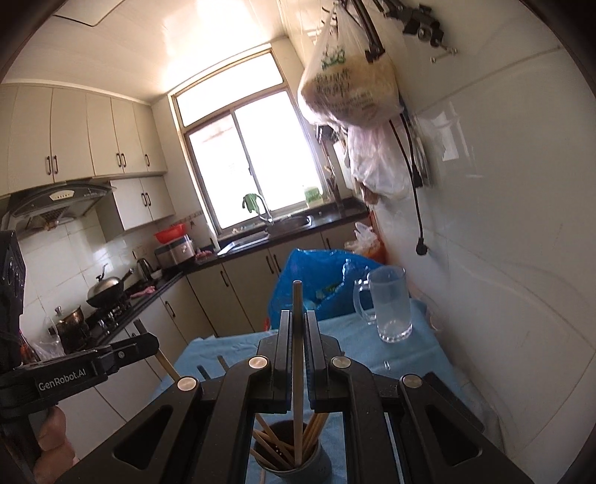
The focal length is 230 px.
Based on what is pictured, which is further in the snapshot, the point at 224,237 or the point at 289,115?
the point at 224,237

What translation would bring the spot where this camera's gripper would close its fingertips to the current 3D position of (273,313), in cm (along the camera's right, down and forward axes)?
(-7.5, 16.3, 67.1)

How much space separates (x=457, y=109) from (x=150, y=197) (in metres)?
2.194

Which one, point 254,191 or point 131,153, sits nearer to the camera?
point 131,153

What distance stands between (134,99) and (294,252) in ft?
7.521

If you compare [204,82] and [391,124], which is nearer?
[391,124]

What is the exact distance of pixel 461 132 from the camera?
10.26 inches

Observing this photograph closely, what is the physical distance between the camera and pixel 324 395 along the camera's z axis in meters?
0.065

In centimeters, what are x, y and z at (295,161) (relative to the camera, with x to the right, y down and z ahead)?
(1.9, -86.7, 192.1)

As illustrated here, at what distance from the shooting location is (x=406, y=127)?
0.442 m

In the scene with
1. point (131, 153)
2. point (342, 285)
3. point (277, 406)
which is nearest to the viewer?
point (277, 406)

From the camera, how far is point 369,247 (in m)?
1.199

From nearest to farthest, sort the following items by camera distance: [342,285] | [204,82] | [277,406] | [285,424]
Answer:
[277,406] < [285,424] < [342,285] < [204,82]

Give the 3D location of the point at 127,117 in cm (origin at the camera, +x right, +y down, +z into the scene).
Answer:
(-151.0, -128.0, 136.7)

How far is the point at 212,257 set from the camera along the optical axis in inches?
67.16

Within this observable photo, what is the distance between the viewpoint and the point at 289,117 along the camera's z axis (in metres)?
1.789

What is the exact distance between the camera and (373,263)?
30.86 inches

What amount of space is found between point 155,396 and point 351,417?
2.106 feet

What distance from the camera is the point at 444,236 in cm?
46.7

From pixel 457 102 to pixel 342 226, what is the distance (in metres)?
1.214

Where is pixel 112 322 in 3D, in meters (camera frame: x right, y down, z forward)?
(-1.042, 0.369, 0.968)

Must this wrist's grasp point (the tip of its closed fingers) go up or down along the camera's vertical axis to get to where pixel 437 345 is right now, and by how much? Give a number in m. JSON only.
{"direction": "down", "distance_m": 0.138}

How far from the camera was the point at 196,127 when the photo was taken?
1.881m

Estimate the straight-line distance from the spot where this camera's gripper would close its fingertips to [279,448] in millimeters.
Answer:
225

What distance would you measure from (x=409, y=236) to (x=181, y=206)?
6.754 ft

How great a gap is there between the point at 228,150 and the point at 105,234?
136.6cm

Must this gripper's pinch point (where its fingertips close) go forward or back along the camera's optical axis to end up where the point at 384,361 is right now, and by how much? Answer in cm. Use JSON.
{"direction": "forward", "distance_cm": 26.6}
